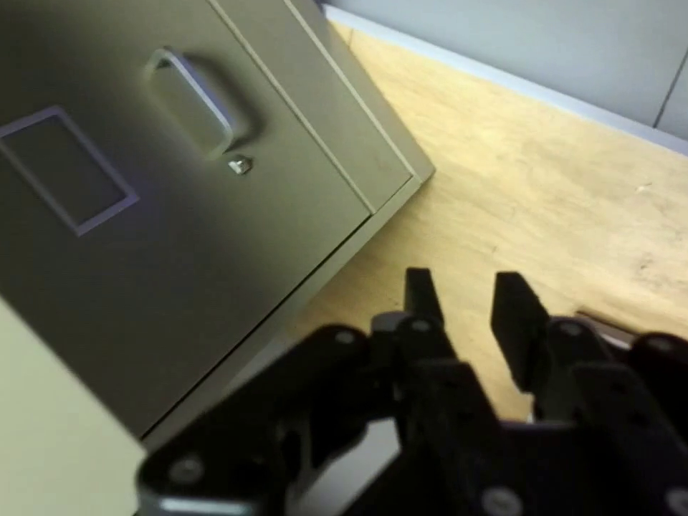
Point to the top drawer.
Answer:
(153, 258)

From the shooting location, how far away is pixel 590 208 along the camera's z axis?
0.54m

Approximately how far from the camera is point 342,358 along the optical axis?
112mm

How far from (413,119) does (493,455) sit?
1.848 ft

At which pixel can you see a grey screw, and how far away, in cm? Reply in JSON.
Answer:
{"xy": [186, 469], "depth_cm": 8.2}

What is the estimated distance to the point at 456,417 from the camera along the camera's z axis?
0.09 m

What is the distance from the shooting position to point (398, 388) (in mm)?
120

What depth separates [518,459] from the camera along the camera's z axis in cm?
7.7

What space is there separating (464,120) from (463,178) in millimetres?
69

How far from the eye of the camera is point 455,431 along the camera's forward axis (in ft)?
0.28

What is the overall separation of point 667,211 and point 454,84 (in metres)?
0.25

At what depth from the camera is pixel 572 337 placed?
0.12 meters

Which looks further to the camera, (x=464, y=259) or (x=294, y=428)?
(x=464, y=259)

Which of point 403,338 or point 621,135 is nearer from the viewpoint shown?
point 403,338

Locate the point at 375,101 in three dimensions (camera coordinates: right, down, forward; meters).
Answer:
(0.036, -0.177, 0.595)

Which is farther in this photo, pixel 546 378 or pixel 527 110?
pixel 527 110

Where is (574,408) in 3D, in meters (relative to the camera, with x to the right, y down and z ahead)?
(0.045, 0.029, 0.102)

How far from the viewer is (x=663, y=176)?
48.8cm
